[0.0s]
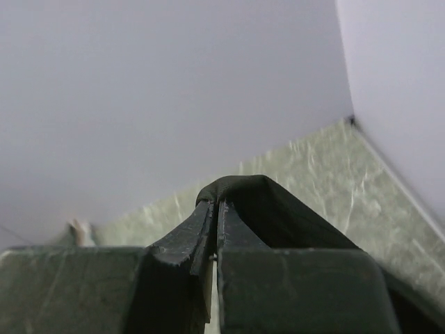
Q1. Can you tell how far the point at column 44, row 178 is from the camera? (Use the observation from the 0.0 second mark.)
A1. 799 millimetres

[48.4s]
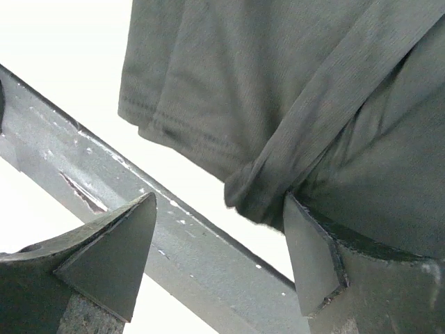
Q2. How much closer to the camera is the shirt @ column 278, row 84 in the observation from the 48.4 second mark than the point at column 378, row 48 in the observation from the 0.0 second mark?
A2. 369 millimetres

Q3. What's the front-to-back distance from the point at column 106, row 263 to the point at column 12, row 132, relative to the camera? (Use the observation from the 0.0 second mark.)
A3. 655 millimetres

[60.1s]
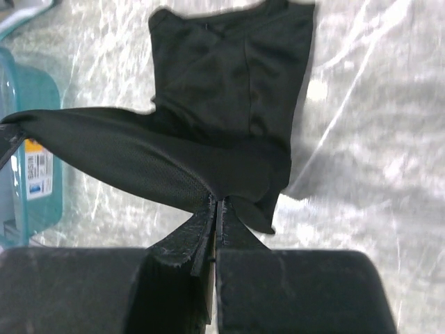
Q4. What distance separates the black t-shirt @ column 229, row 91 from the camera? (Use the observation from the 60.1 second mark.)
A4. 310 millimetres

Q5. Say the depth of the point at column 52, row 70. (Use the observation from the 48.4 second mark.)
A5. 217 millimetres

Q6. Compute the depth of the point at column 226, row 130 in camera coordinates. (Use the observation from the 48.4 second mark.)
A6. 157 millimetres

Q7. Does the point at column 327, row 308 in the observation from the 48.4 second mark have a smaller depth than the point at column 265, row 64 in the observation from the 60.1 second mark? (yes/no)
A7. Yes

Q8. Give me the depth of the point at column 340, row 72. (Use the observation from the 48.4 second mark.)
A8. 108 millimetres

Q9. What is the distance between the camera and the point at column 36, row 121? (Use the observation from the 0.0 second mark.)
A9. 678 millimetres

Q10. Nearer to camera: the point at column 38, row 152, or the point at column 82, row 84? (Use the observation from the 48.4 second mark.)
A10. The point at column 82, row 84

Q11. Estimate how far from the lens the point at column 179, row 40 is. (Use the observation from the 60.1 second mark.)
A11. 338 millimetres

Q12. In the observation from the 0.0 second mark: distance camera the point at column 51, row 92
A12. 633 millimetres

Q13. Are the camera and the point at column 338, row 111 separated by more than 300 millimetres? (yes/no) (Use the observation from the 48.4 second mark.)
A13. No

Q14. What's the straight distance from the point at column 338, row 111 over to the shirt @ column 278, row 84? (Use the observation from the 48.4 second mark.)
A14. 33 millimetres

